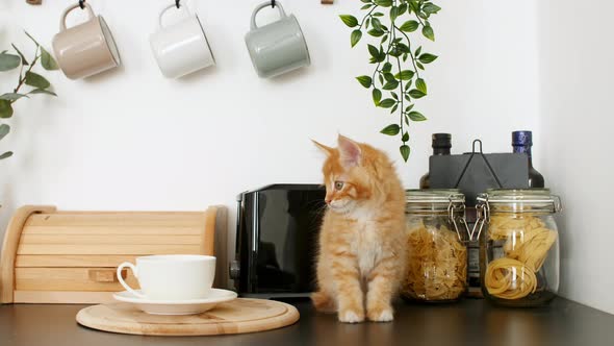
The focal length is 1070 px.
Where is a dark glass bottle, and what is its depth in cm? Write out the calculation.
Position in the image: (526, 148)
Edge pixels: (518, 131), (538, 187)
Size in pixels = sqrt((538 - 518)^2 + (187 - 131)^2) = 59 px
Physical size: about 8.7 cm
Distance from the camera = focal length * physical size / size in pixels = 1070 * 8.7 / 59 = 157.8 cm
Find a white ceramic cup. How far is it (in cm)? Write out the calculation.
Position in the image: (172, 276)
Edge pixels: (118, 277), (214, 275)
Size in pixels = sqrt((214 - 118)^2 + (277 - 275)^2) = 96 px
Physical size: about 12.0 cm
Distance from the camera = focal length * physical size / size in pixels = 1070 * 12.0 / 96 = 133.8 cm
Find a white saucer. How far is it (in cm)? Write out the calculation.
Position in the image: (177, 303)
Edge pixels: (116, 299), (235, 298)
Size in pixels = sqrt((235 - 116)^2 + (299 - 298)^2) = 119 px
Physical size: about 14.9 cm
Distance from the camera = focal length * physical size / size in pixels = 1070 * 14.9 / 119 = 134.0 cm
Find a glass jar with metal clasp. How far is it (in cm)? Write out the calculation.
Position in the image: (518, 246)
Edge pixels: (515, 190), (521, 305)
Size in pixels = sqrt((521 - 515)^2 + (305 - 190)^2) = 115 px
Physical size: about 15.8 cm
Distance from the camera = focal length * physical size / size in pixels = 1070 * 15.8 / 115 = 147.0 cm
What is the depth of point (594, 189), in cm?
145.1
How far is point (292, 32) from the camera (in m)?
1.61
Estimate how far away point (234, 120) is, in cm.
170.1
